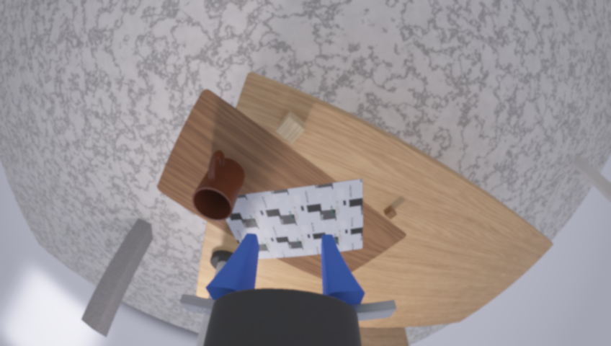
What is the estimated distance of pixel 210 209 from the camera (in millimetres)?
369

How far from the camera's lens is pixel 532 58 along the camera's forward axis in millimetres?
863

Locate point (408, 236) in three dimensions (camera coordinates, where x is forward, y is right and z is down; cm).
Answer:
(51.7, 25.6, 15.9)

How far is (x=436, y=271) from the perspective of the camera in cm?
62.4

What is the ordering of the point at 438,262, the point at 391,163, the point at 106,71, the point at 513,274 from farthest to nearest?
1. the point at 106,71
2. the point at 513,274
3. the point at 438,262
4. the point at 391,163

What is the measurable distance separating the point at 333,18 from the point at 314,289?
111.6 centimetres

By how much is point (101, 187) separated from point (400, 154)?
222.0 cm

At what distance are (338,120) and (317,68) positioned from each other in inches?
31.29

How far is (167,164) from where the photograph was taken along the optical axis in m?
0.403

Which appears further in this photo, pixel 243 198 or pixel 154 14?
pixel 154 14

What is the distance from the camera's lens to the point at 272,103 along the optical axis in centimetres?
34.5

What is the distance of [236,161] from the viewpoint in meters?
0.400

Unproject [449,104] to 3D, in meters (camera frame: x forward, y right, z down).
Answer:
(1.105, 0.839, -0.400)

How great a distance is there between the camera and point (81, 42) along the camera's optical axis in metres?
0.802

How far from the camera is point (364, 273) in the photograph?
60.0 cm

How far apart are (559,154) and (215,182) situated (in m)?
2.823

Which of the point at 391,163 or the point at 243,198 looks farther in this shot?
the point at 243,198
